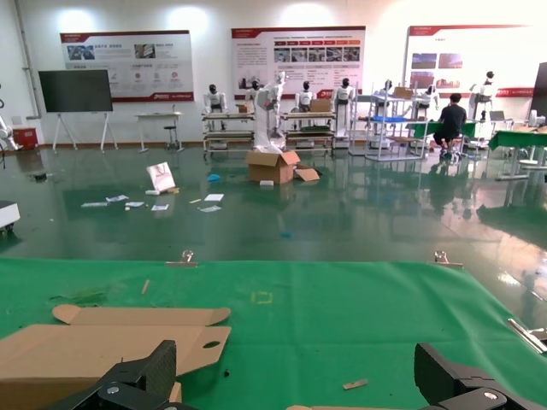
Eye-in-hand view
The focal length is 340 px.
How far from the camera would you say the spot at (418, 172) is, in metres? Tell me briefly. Roughly 5.5 m from the viewpoint.
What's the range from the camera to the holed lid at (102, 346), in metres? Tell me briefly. It's roughly 0.5 m from the lens.
